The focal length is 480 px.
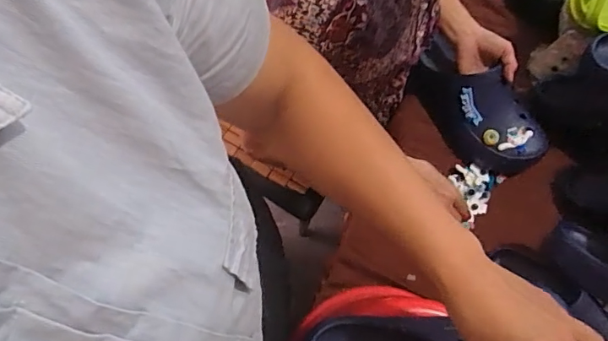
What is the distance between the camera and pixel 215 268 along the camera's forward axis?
23.7cm

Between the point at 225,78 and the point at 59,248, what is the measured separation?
0.490ft

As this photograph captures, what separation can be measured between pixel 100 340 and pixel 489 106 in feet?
2.371

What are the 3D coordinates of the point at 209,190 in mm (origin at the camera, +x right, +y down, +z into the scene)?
(-47, 10, 236)

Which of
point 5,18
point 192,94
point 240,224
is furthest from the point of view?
point 240,224

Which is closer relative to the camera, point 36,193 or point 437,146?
point 36,193

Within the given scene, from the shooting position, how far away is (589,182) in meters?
0.807

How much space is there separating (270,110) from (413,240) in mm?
150

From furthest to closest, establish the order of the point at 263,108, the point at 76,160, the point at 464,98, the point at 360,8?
1. the point at 464,98
2. the point at 360,8
3. the point at 263,108
4. the point at 76,160

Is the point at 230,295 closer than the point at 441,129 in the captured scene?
Yes

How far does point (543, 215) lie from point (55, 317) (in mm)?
861

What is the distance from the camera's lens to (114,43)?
18.7cm

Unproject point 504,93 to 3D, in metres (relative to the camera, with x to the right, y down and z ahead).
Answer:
(0.329, -0.127, 0.780)

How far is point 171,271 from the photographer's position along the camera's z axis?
0.700 ft

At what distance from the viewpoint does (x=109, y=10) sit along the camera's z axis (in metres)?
0.183

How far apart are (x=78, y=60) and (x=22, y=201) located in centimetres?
5.4

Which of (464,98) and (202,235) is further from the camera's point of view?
(464,98)

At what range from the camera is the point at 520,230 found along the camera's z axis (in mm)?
872

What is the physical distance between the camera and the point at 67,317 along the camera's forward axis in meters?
0.175

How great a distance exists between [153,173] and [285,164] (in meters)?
0.179

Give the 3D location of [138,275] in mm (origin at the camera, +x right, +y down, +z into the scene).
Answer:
(-70, 45, 202)

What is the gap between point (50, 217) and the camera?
0.167 m

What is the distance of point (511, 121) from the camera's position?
788 millimetres
